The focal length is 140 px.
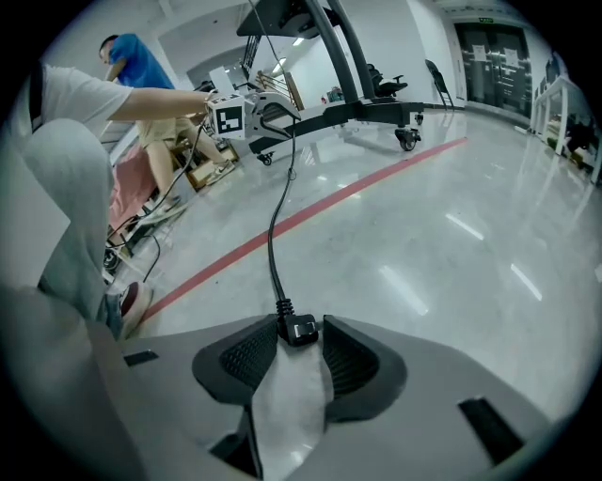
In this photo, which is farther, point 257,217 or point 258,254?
point 257,217

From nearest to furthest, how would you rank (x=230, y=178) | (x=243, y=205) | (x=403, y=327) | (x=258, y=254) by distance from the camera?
(x=403, y=327)
(x=258, y=254)
(x=243, y=205)
(x=230, y=178)

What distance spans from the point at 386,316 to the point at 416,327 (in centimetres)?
2.6

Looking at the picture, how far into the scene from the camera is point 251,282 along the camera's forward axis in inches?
6.62

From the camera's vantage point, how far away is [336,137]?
1.879ft

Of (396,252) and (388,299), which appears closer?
(388,299)

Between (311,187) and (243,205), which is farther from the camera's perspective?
(243,205)

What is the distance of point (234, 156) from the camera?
4.743 feet

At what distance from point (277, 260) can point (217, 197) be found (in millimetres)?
525

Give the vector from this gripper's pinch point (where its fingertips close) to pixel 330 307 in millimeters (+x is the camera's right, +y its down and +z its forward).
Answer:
(33, 0, 11)

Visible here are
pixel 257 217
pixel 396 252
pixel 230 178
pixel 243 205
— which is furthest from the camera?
pixel 230 178

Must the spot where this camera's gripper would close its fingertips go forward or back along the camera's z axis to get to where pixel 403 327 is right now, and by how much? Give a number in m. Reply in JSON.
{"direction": "back", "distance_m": 0.019}

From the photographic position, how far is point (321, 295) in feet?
0.422

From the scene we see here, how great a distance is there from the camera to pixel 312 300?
12.9 centimetres

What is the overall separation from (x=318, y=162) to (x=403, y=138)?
0.234m

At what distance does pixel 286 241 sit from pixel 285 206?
0.098m

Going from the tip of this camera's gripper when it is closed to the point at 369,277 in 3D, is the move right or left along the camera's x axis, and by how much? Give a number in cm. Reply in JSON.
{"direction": "right", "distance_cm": 7.0}

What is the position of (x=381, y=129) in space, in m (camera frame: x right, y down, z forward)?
(0.378, -0.554, 0.500)

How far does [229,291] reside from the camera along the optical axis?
0.557 feet

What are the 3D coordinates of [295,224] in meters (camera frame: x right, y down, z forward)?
(-0.008, -0.035, 0.215)

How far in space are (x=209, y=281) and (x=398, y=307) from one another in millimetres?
244

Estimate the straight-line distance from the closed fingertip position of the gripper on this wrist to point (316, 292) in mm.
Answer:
35

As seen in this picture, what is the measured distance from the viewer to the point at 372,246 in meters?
0.143

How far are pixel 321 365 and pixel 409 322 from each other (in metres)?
0.076

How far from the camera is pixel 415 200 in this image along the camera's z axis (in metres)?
0.161

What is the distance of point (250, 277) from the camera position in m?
0.174

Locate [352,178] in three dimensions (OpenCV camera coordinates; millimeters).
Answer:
(100, -135, 253)
